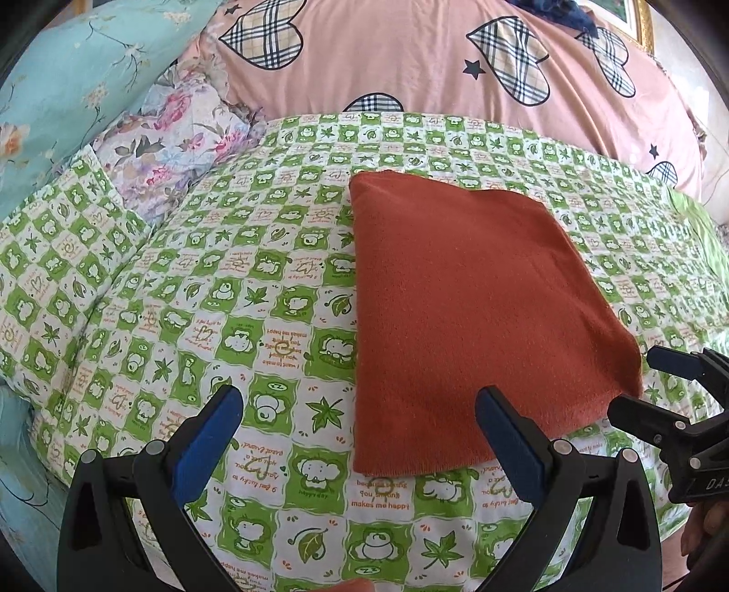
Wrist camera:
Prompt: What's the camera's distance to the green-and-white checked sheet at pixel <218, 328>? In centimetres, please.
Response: approx. 23.4 cm

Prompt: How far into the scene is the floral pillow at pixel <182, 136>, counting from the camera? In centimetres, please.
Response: approx. 38.0 cm

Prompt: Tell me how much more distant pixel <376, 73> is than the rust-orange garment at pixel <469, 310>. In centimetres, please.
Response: approx. 21.7 cm

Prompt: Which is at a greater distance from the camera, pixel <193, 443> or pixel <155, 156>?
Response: pixel <155, 156>

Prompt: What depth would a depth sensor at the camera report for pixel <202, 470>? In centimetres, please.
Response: approx. 6.8 cm

